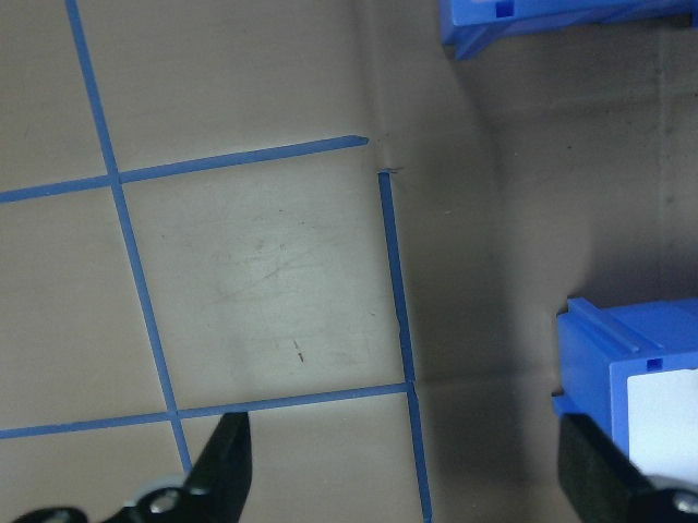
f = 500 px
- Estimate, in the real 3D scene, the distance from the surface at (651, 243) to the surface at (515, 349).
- 6.0 inches
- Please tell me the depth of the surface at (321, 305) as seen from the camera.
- 18.8 inches
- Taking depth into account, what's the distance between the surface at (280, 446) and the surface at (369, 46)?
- 15.4 inches
